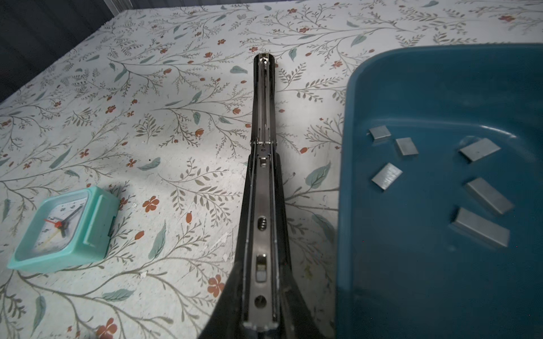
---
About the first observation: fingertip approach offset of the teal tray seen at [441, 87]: 0.107 meters
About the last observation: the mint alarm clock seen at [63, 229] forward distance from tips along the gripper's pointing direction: 0.067 meters
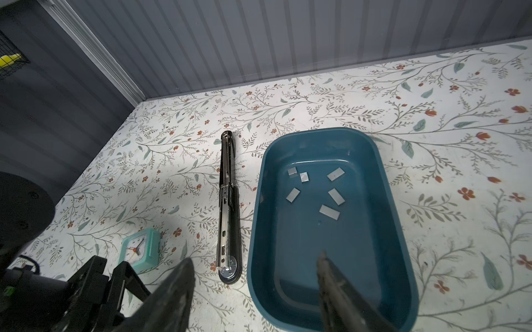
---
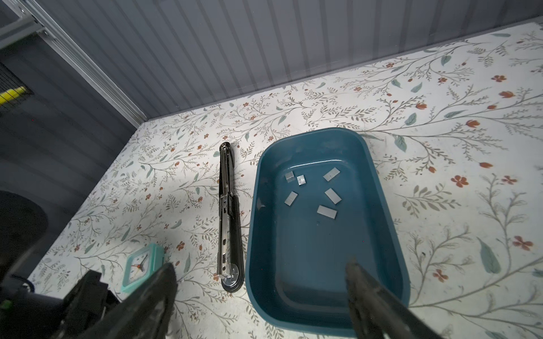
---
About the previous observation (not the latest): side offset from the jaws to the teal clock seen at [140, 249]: left by 0.200 meters
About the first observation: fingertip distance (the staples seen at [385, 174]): 0.132 meters
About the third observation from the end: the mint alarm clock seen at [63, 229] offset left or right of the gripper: left by 0.174 meters
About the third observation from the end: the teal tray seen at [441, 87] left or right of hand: right
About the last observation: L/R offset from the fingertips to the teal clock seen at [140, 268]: left by 0.209 meters
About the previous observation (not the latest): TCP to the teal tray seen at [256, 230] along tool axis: 0.120 meters
